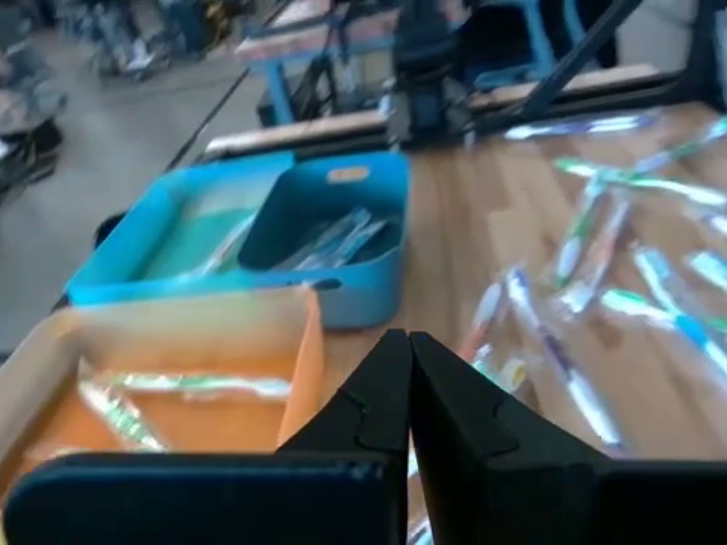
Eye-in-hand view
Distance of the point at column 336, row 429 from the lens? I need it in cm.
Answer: ~6.4 cm
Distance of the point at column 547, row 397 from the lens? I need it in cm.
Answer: ~34.2 cm
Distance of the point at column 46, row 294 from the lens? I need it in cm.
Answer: ~232.2 cm
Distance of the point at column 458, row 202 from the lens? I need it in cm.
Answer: ~57.7 cm
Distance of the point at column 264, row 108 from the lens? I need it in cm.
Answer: ~224.3 cm
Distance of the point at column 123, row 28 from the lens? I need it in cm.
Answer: ~530.6 cm
